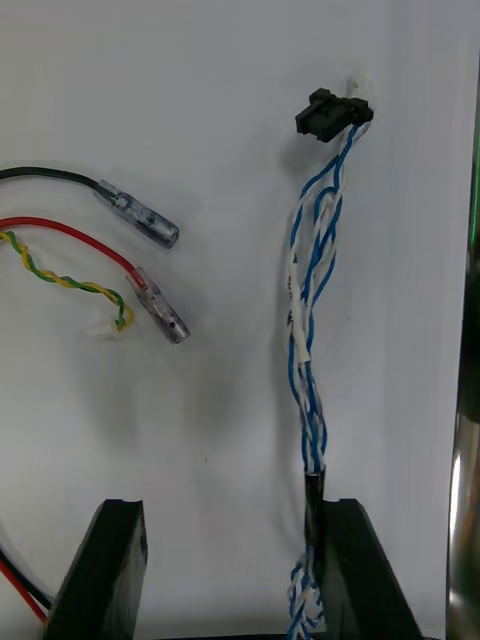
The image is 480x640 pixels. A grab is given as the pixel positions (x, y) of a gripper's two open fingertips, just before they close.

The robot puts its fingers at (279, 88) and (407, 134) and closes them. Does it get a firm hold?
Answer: No

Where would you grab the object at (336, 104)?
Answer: [[304, 48], [357, 181]]

